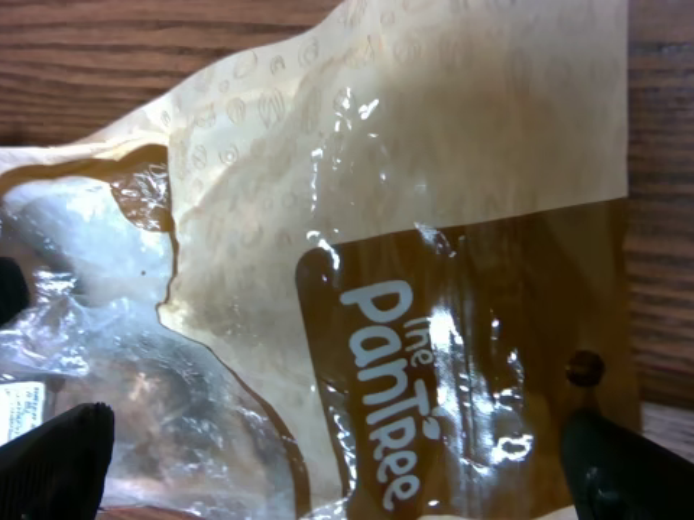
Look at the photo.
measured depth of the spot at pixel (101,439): 92 millimetres.
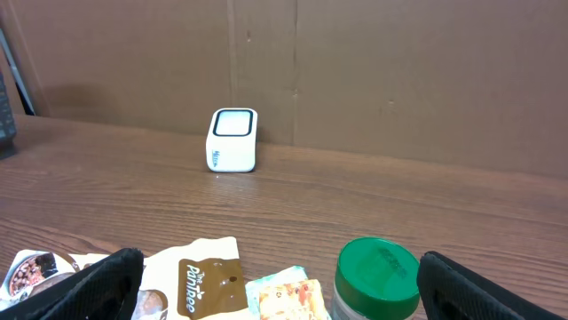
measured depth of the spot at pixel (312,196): 468 millimetres.
